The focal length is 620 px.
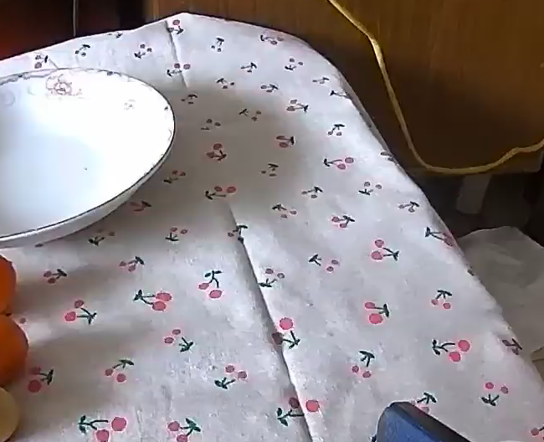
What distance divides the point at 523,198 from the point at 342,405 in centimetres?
61.3

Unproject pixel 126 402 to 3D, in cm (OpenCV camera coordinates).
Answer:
(-5.9, 7.5, 24.5)

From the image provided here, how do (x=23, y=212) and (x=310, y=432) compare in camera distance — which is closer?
(x=310, y=432)

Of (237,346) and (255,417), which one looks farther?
(237,346)

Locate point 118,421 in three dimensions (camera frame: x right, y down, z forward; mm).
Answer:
(-61, 81, 237)

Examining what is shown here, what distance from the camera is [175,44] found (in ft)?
1.56

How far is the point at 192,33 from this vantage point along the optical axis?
0.48 m

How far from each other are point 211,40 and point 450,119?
0.862 ft

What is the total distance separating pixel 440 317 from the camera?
0.949 ft

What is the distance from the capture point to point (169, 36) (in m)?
0.48

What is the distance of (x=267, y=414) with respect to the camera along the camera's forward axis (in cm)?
24.5

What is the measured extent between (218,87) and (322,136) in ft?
0.32

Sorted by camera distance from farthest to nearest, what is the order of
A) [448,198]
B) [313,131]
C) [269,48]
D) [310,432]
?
[448,198]
[269,48]
[313,131]
[310,432]

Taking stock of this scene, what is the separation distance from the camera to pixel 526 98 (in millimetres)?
617

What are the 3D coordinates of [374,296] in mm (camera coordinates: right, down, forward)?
(50, 36, 299)

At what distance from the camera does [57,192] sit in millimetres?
349

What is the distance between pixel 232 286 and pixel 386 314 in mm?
75

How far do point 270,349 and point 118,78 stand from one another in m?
0.22

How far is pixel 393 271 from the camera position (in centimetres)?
31.4

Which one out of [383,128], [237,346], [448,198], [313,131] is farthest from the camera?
[448,198]

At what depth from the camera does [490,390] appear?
0.842 feet

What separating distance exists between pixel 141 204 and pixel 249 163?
74 mm

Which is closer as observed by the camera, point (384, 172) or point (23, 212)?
point (23, 212)
